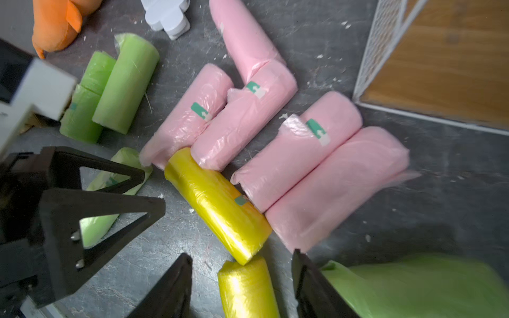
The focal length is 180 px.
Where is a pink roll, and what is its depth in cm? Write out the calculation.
Position in the image: (202, 102)
Endpoints: (155, 165), (224, 72)
Size in pixels = sqrt((224 - 155)^2 + (165 - 72)^2) = 116 px
Physical size ≈ 13.2 cm
Depth = focal length * physical size / size in pixels = 180 * 13.2 / 116 = 20.5 cm
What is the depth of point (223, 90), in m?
0.218
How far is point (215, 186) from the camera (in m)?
0.189
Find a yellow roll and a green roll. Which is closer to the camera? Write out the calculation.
Yellow roll: pixel (239, 225), depth ≈ 17.2 cm
Green roll: pixel (138, 55), depth ≈ 26.3 cm
Compare the depths: 17.2 < 26.3
Closer: yellow roll
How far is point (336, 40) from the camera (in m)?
0.236
